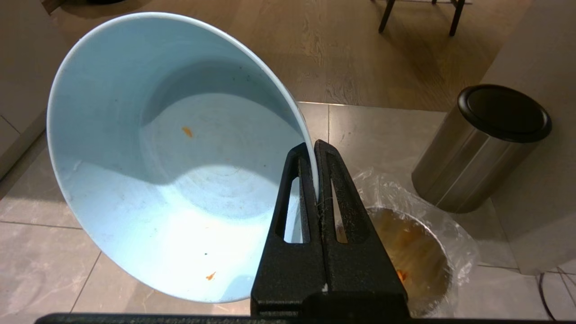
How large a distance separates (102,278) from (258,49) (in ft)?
3.853

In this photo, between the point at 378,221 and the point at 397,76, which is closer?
the point at 378,221

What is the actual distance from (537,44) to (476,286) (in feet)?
2.140

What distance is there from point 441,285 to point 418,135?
730mm

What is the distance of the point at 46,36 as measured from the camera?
3.092 ft

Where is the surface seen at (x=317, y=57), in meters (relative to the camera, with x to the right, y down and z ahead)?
(0.137, -0.515, 1.417)

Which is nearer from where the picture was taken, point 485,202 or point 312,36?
point 485,202

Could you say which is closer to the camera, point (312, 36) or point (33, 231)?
point (33, 231)

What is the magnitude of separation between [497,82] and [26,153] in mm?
1564

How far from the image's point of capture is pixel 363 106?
1.184m

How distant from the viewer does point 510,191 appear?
808 mm

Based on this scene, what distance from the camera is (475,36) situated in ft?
5.229

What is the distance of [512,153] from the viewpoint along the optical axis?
26.19 inches

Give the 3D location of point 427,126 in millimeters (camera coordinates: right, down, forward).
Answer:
(528, -140, 1110)

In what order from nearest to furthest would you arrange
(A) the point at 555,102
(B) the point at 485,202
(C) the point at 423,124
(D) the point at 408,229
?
(D) the point at 408,229 → (A) the point at 555,102 → (B) the point at 485,202 → (C) the point at 423,124

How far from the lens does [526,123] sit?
65.7cm

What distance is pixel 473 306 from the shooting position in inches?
27.55

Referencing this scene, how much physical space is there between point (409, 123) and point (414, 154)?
0.163 meters

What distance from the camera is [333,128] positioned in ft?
3.581

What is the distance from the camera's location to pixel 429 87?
128.3 centimetres

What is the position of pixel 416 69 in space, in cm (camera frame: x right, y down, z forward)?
(60.1, -44.7, 137.4)

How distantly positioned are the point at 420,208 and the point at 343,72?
37.23 inches

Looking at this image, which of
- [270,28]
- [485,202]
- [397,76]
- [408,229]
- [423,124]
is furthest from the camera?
[270,28]
